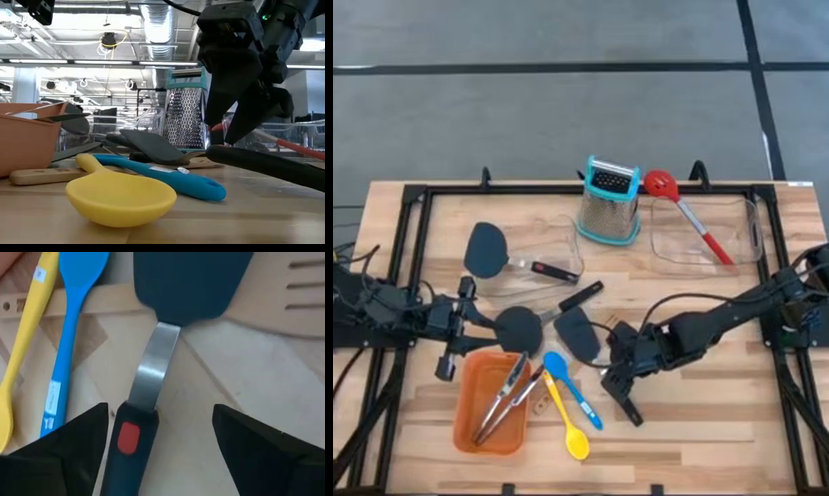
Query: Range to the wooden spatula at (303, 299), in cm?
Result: 13.2 cm
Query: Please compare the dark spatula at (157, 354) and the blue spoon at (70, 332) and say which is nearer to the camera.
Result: The dark spatula
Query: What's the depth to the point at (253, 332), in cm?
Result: 14.1 cm
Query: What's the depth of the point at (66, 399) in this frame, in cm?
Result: 16.9 cm
